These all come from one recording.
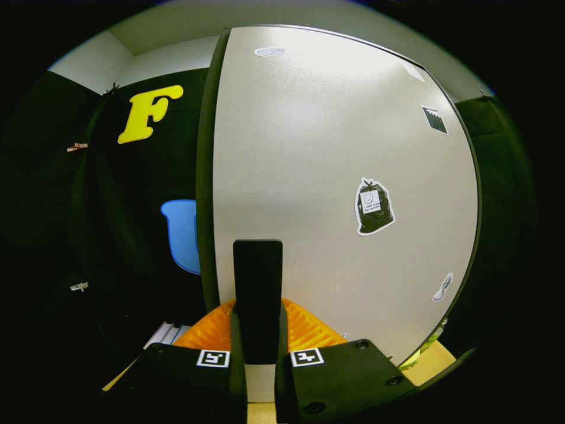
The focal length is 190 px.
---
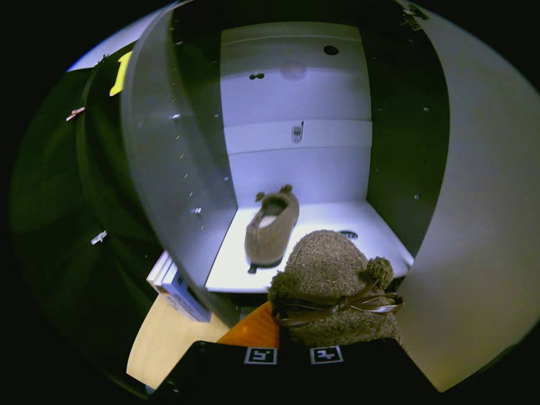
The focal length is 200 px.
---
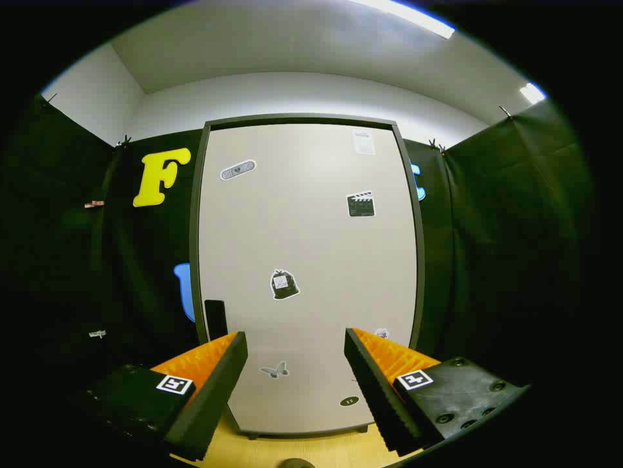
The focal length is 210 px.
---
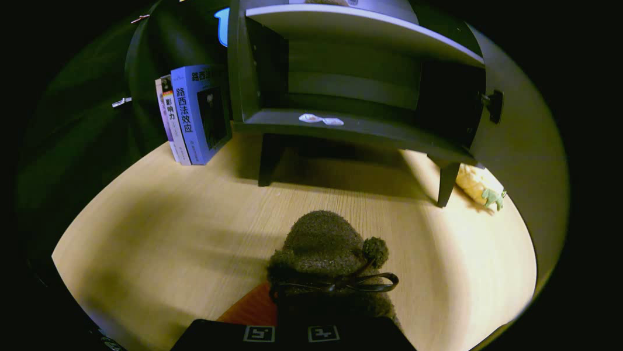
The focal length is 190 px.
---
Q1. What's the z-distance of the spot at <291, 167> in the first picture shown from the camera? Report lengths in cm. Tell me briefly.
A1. Somewhere near 13.6 cm.

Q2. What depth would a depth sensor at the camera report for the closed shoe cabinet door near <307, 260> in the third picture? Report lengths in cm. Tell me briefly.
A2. Looks like 28.1 cm.

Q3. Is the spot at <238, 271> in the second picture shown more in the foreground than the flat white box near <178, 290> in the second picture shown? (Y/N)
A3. Y

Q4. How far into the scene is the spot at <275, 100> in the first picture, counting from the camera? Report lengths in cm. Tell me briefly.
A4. It's roughly 13.1 cm from the lens.

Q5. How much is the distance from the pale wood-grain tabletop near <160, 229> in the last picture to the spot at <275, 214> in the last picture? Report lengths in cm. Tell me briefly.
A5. That's roughly 17.6 cm.

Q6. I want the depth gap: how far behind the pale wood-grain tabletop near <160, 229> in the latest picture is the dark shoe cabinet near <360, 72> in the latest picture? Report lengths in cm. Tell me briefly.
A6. It's 18.8 cm deeper.

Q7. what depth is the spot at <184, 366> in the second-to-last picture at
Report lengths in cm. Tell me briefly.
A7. It's about 7.6 cm away.

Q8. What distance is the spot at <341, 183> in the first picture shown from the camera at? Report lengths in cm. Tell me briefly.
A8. Roughly 14.0 cm from the viewpoint.

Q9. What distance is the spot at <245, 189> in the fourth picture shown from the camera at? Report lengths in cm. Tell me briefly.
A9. It's roughly 28.8 cm from the lens.

